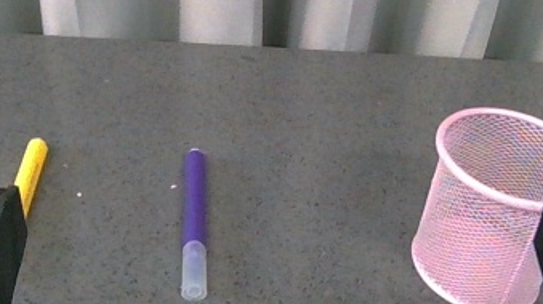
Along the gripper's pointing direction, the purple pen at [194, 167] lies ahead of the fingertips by 30.6 centimeters.
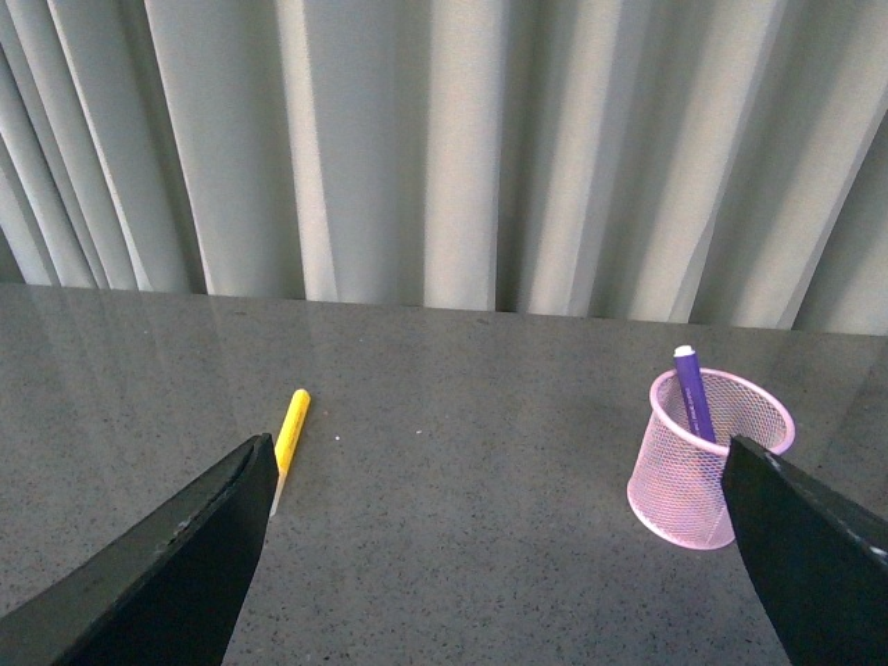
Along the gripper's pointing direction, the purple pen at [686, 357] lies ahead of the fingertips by 24.6 centimeters.
